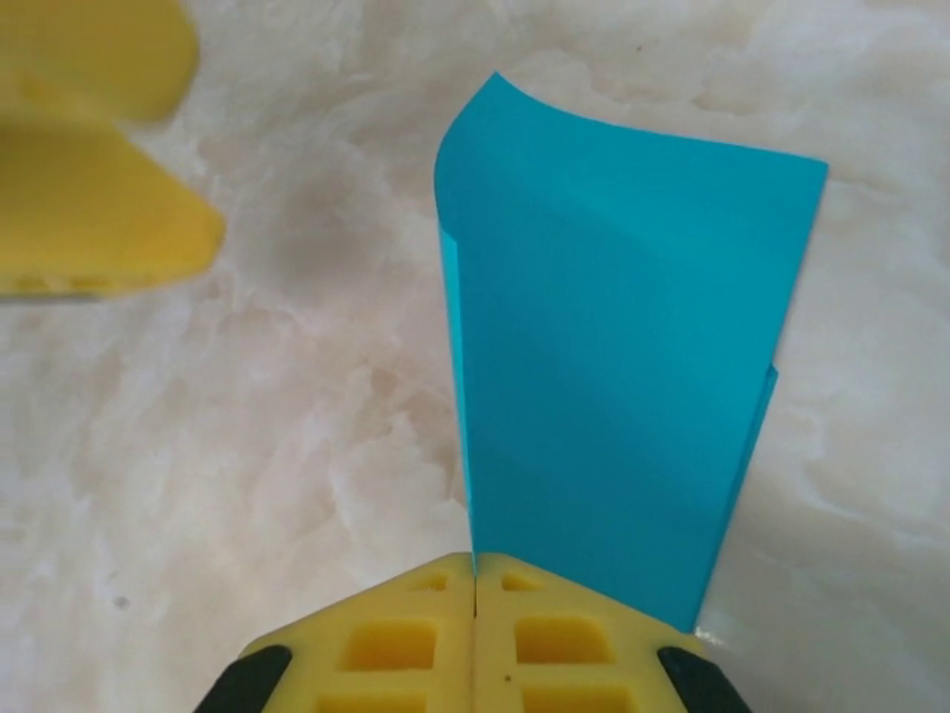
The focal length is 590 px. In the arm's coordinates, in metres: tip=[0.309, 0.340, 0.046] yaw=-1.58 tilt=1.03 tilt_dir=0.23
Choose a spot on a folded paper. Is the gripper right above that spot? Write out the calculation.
Folded paper: pixel (624, 357)
Spot straight below the gripper: (542, 612)
Offset right in the picture ≈ 0.026 m
Offset up in the picture ≈ 0.054 m
Picture right, in the arm's axes = (cos(yaw), sin(yaw)) = (cos(-1.58), sin(-1.58)) = (-0.009, -1.000)
Picture up, in the arm's axes = (-sin(yaw), cos(yaw)) = (1.000, -0.009)
Move = offset right × picture right + offset up × picture up = 0.026 × (-0.009, -1.000) + 0.054 × (1.000, -0.009) = (0.054, -0.026) m
Target = tip + move = (0.309, 0.340) + (0.054, -0.026) = (0.363, 0.314) m
Distance to move = √(0.054² + (-0.026)²) = 0.060 m
Lined up (within 0.02 m)? 0.060 ≥ 0.02, so no
